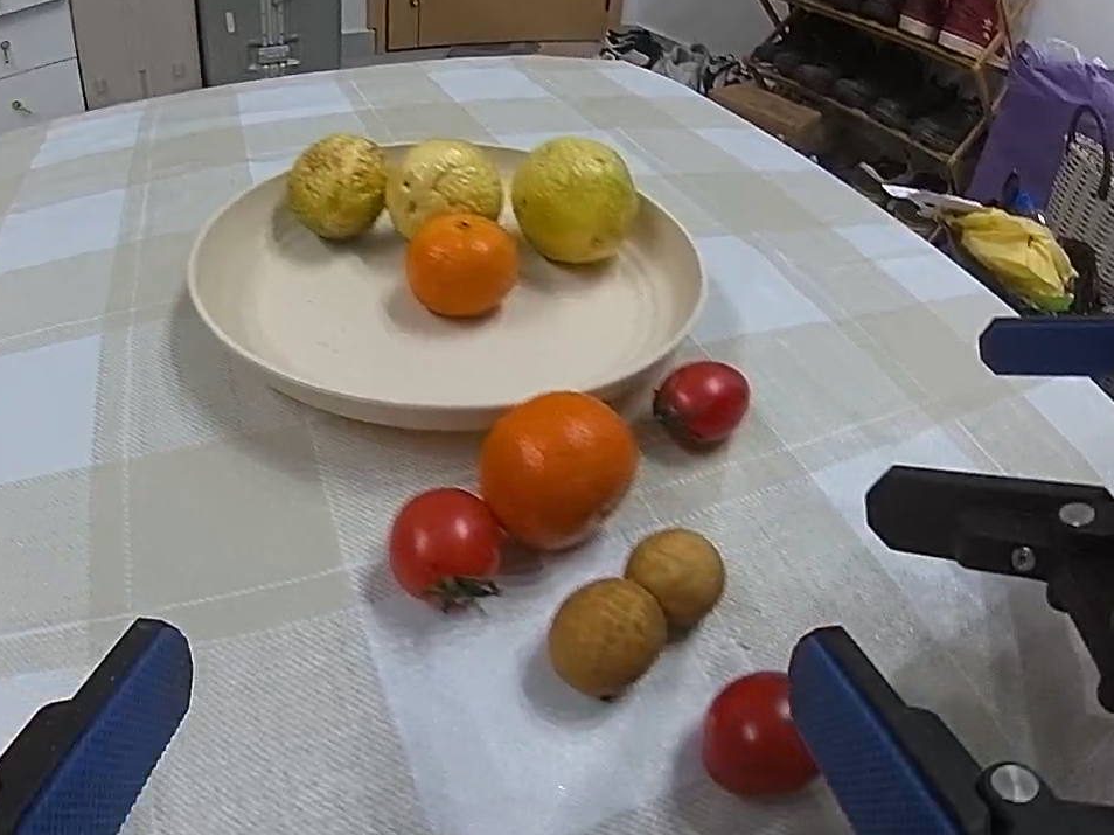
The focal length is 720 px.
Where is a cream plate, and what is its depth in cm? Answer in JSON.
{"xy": [334, 326], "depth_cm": 32.5}
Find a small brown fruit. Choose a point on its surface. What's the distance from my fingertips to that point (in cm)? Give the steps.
Where the fingertips would meet: at (487, 605), depth ≈ 13.1 cm
Small brown fruit: at (607, 637), depth ≈ 18.6 cm
Forward = object depth - fingertip depth = 18.6 - 13.1 = 5.5 cm
Right of the fingertips ≈ 3.3 cm
Down from the fingertips ≈ 2.5 cm
Total distance = √(forward² + right² + down²) = √(5.5² + 3.3² + 2.5²) = 6.9 cm
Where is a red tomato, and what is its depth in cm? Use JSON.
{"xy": [756, 753], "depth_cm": 16.2}
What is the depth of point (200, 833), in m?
0.161
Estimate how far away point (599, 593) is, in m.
0.195
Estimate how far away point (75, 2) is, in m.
1.524
